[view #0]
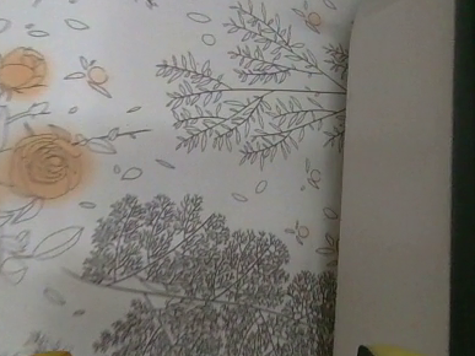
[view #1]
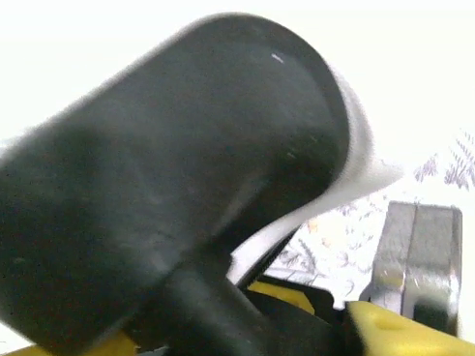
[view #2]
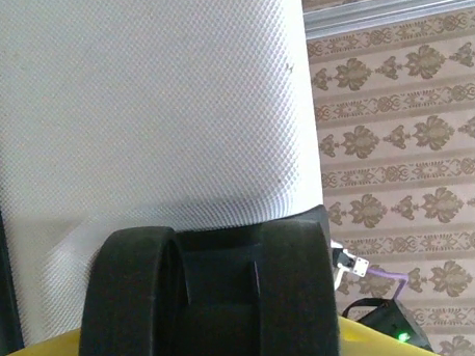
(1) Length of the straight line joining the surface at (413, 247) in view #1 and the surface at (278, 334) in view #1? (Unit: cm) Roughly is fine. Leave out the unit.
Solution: 6
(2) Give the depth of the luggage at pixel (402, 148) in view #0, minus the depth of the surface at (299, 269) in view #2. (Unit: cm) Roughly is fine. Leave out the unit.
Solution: 11
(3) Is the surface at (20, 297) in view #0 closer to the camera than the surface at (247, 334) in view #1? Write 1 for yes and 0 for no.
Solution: 0
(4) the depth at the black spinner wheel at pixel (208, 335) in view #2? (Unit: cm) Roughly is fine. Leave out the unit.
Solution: 7
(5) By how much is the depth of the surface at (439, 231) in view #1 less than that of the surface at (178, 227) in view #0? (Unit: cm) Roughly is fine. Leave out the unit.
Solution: 8
